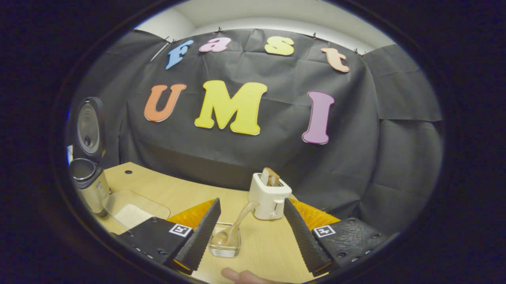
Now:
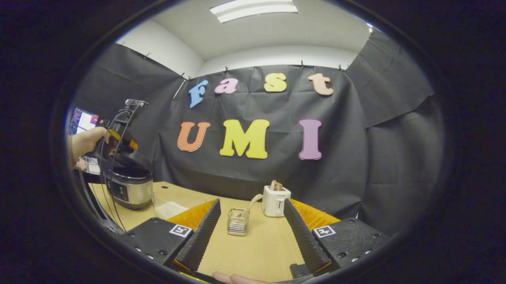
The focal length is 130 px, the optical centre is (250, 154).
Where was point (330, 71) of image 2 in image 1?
[345, 51]
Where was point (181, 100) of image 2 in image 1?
[158, 63]
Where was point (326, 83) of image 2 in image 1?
[342, 59]
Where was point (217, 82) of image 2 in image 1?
[204, 41]
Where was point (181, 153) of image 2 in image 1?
[147, 124]
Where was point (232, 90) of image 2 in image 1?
[221, 48]
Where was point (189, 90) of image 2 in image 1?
[170, 52]
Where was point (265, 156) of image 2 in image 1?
[256, 132]
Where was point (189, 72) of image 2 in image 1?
[175, 36]
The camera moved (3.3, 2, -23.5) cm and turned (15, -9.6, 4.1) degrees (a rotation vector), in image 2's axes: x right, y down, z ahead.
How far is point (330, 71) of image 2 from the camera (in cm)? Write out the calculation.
Same point in image 1: (345, 51)
Lens distortion: too large to triangulate
Estimated depth ≈ 79.8 cm
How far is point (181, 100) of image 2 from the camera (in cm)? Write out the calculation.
Same point in image 1: (158, 63)
Lens distortion: too large to triangulate
Estimated depth ≈ 117.9 cm
